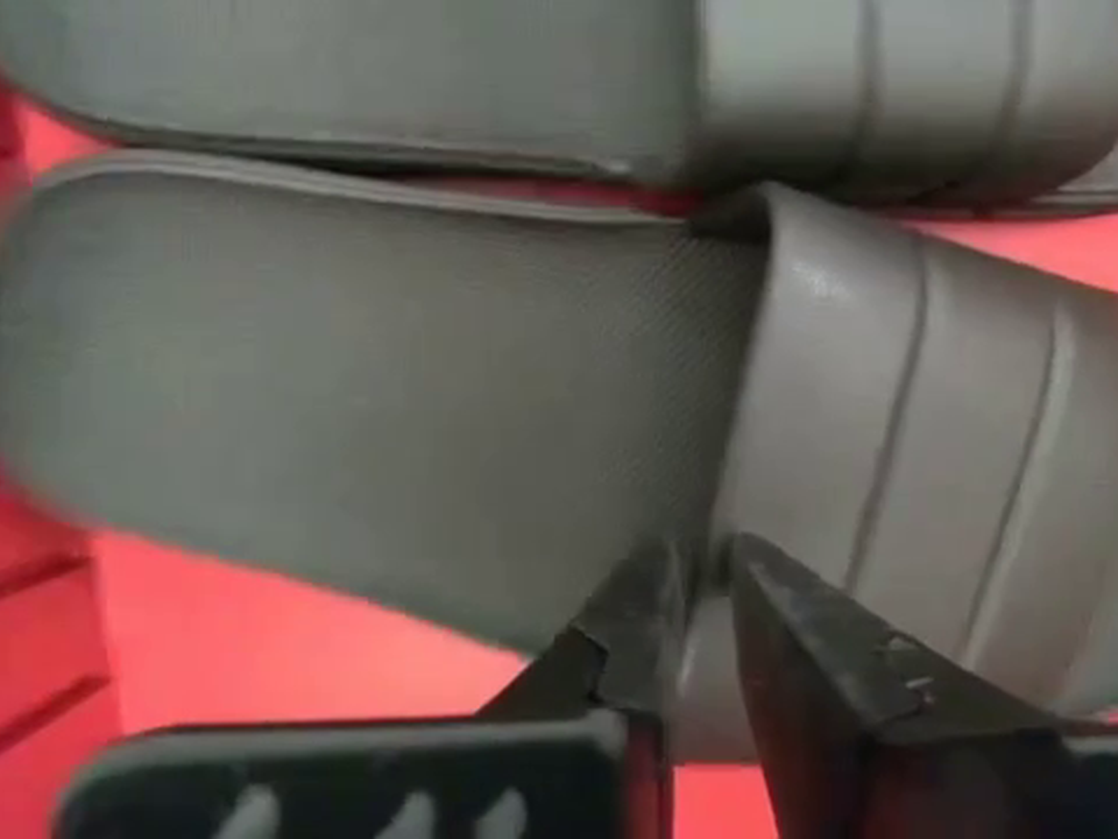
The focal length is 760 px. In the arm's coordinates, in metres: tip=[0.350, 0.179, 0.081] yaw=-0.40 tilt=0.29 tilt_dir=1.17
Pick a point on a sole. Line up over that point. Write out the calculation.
Sole: pixel (704, 611)
Going straight down, the gripper lands at: (684, 504)
Error right in the image ≈ 0.001 m
Error up in the image ≈ -0.009 m
Image right, in the arm's axes = (cos(yaw), sin(yaw)) = (cos(-0.40), sin(-0.40)) = (0.921, -0.389)
Image up, in the arm's axes = (-sin(yaw), cos(yaw)) = (0.389, 0.921)
Move = error right × image right + error up × image up = 0.001 × (0.921, -0.389) + (-0.009) × (0.389, 0.921) = (-0.003, -0.009) m
New position = tip + move = (0.350, 0.179) + (-0.003, -0.009) = (0.347, 0.170) m
Distance to move = √((-0.003)² + (-0.009)²) = 0.009 m
Lined up to begin with (within 0.02 m)? 0.009 < 0.02, so yes
